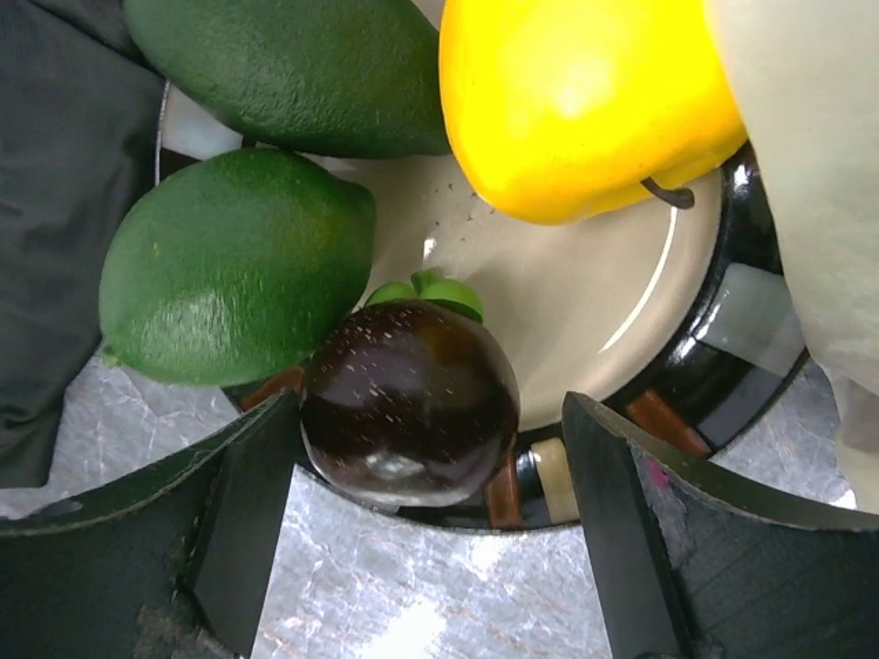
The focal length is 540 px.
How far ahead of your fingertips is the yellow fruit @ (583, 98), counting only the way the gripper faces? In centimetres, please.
2.4 centimetres.

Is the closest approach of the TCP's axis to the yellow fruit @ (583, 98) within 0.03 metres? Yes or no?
No.

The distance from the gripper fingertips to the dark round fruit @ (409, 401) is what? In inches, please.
0.4 inches.

